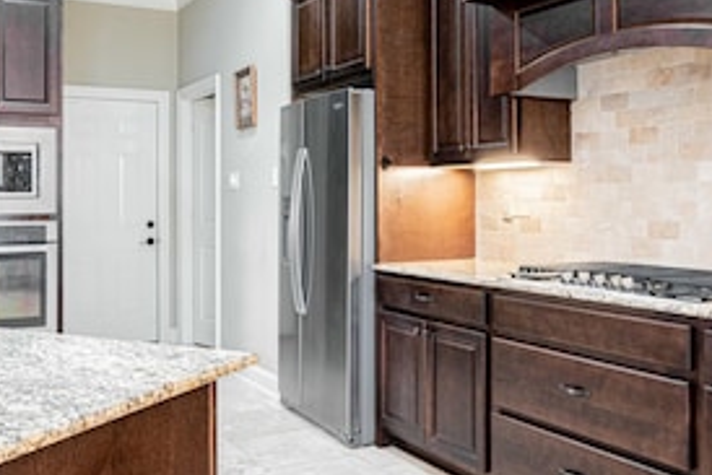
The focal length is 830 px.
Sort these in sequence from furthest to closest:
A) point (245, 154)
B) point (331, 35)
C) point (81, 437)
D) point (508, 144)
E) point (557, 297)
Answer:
point (245, 154)
point (331, 35)
point (508, 144)
point (557, 297)
point (81, 437)

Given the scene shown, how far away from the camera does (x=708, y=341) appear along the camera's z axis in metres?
2.37

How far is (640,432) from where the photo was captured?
260 centimetres

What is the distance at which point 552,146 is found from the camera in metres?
3.57

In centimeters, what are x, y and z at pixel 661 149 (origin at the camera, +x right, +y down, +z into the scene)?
(117, -34, 319)

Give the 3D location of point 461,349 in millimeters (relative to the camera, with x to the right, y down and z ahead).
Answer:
(424, 446, 3407)

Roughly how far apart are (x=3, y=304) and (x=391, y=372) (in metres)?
2.18

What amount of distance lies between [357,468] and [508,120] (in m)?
1.64

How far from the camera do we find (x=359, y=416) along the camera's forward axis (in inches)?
157

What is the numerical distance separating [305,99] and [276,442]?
170 centimetres

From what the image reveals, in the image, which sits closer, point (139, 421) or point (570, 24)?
point (139, 421)

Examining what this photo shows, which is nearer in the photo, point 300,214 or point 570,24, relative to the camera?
point 570,24

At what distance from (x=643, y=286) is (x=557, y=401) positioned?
0.54 m

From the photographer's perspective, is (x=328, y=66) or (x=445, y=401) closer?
(x=445, y=401)

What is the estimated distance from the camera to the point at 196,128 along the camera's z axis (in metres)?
6.22

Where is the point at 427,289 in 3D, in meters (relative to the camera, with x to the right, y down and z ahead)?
(0.31, 0.22, 3.62)

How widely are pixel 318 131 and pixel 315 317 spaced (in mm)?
939

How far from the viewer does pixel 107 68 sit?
618cm

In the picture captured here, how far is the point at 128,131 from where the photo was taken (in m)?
6.24

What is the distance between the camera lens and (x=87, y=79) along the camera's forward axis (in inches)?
240

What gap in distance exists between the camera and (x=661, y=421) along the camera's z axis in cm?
253

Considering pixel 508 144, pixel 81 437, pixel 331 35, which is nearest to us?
pixel 81 437

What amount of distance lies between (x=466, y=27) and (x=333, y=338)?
161 centimetres
